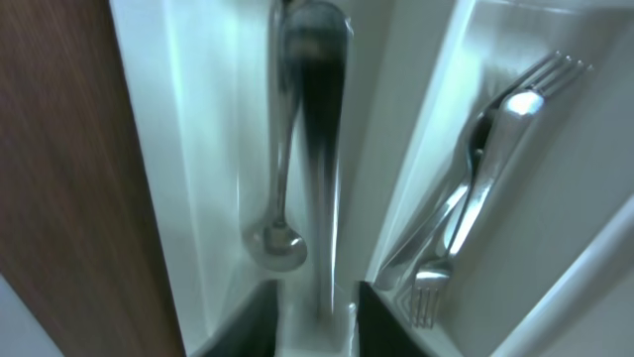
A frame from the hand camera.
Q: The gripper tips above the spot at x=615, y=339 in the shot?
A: Yes.
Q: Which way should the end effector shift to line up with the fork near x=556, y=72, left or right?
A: Right.
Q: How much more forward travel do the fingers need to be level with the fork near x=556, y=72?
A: 89 mm.
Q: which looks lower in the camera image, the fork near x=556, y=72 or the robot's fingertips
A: The robot's fingertips.
